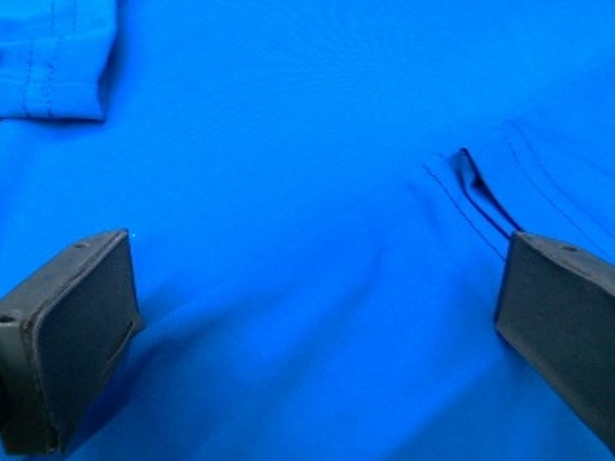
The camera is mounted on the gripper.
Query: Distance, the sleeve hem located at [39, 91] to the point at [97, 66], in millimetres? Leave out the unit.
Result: 24
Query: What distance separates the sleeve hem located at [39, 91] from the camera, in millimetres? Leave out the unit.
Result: 149
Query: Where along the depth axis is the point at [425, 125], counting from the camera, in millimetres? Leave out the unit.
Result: 173
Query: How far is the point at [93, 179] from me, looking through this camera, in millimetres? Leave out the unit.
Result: 148
